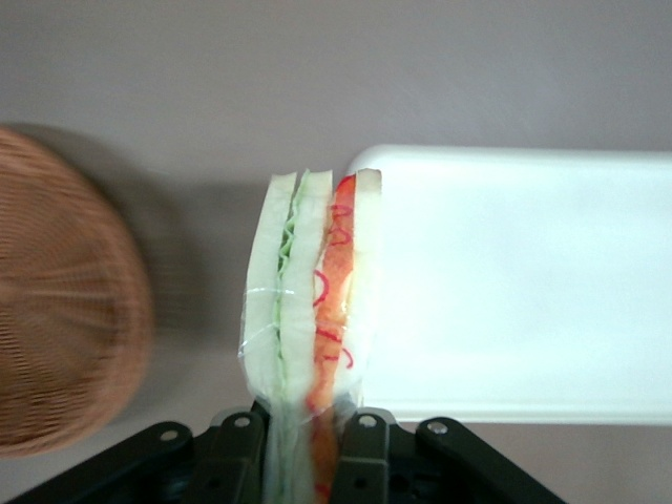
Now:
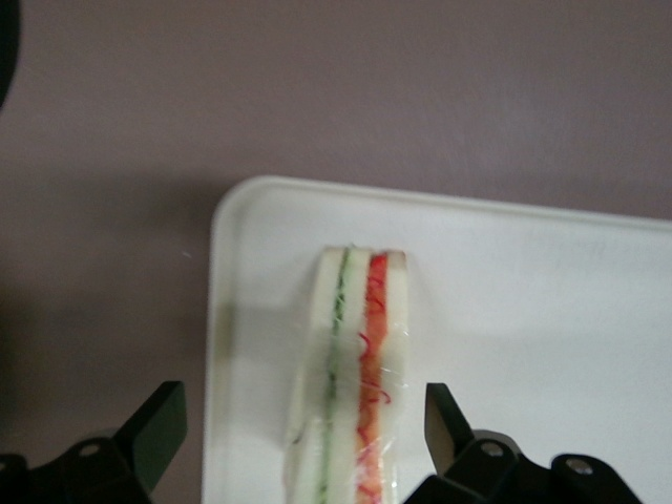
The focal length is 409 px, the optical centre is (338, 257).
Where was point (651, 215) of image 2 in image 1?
[644, 160]
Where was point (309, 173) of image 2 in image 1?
[414, 149]
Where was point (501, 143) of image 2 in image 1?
[542, 118]
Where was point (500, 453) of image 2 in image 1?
on the gripper
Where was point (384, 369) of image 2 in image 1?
moved
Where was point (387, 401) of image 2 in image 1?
moved
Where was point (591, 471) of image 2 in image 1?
on the gripper
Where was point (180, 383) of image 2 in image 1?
on the gripper
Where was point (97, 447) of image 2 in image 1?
on the gripper
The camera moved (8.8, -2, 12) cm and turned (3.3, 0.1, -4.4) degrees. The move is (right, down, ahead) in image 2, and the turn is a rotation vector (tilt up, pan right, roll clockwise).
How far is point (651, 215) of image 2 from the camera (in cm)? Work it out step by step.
Match in image 1: (644, 160)
Lens distortion: small
With the camera's turn undone = (644, 160) rotated by (-3.3, -0.1, 4.4) degrees = (645, 208)
Disparity in y = 208 - 215 = -7 px, too small to triangulate
Depth: about 24.2 cm
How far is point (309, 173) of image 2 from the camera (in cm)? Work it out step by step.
Match in image 1: (414, 149)
Lens distortion: small
With the camera's turn undone = (414, 149) rotated by (-3.3, -0.1, 4.4) degrees = (419, 180)
Disparity in x = 419 - 309 = 110 px
Pixels from centre = 419 - 338 = 81 px
Depth = (focal length * move right - pixels from centre * move ahead) / disparity = (409 * 8.8 - 81 * 12) / 110 = (3599.2 - 972) / 110 = 2627.2 / 110 = 23.9 cm
